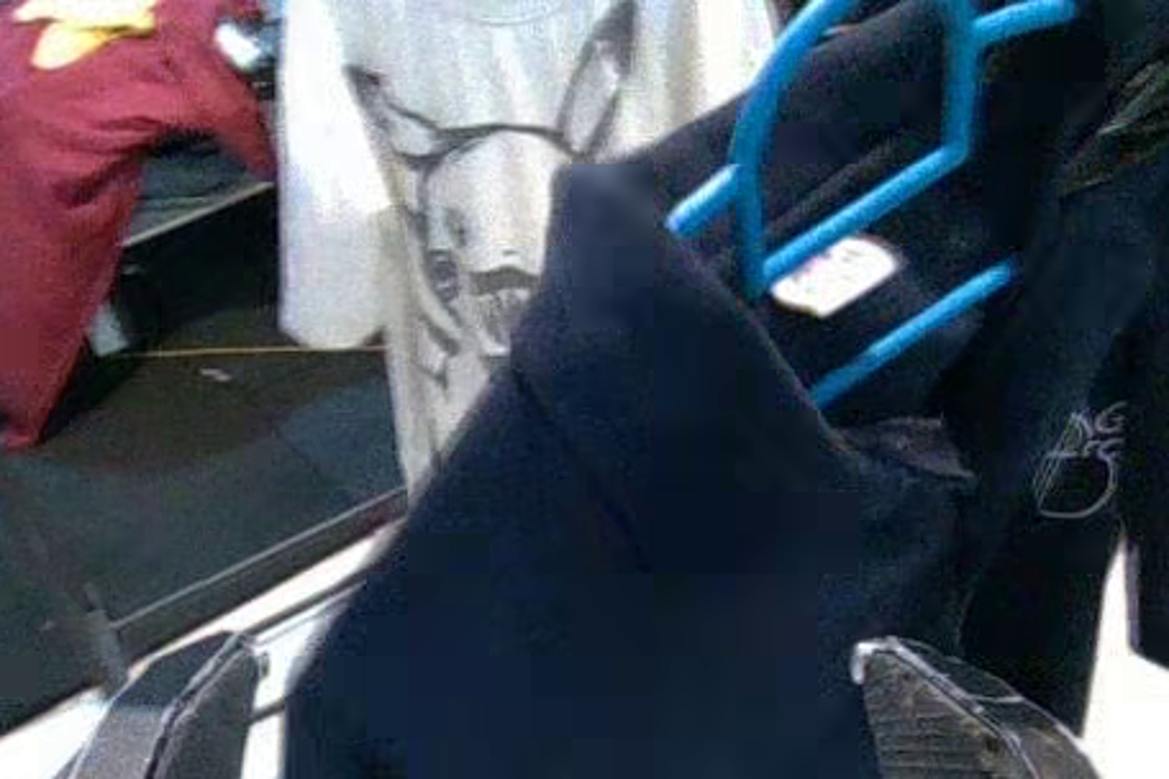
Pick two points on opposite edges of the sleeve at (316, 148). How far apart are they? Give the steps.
Actual span ~ 8.0 cm
Endpoints: (281, 149), (373, 148)
Span in the image = sqrt((373 - 281)**2 + (149 - 148)**2) = 92 px
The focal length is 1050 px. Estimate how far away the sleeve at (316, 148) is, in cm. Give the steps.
Distance from the camera = focal length * actual span / span in the image = 1050 * 8.0 / 92 = 91.3 cm
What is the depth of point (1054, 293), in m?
0.284
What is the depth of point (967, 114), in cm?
25.2
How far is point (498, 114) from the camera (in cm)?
82.5
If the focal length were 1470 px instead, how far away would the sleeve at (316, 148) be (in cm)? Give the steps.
Distance from the camera = focal length * actual span / span in the image = 1470 * 8.0 / 92 = 127.8 cm
